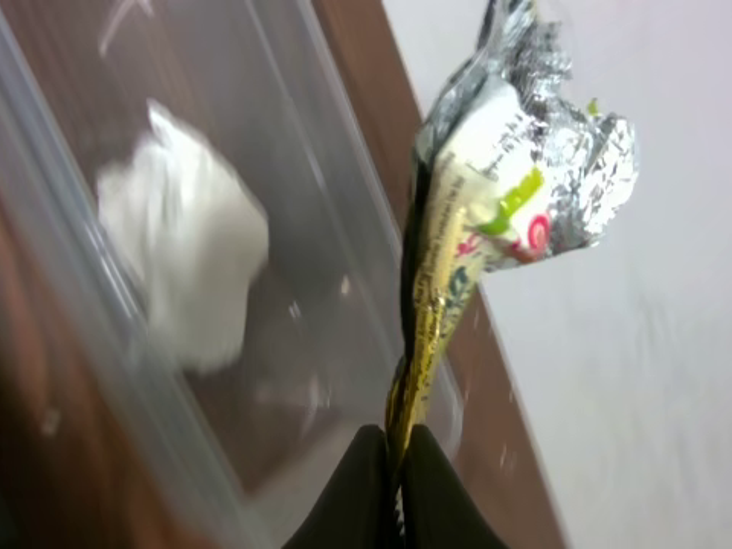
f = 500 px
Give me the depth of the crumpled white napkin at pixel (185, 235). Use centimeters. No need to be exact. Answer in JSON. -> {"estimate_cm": 25}
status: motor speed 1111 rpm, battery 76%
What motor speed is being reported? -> 1111 rpm
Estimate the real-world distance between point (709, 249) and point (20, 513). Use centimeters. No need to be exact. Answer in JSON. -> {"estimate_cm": 43}
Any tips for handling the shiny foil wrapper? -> Grip firmly, it's thin and could slip.
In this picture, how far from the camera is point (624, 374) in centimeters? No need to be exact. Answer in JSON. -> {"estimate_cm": 42}
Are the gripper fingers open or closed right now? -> The gripper is closed.
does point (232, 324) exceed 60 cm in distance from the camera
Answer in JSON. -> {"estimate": false}
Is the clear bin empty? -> No, there's a crumpled white item in it.
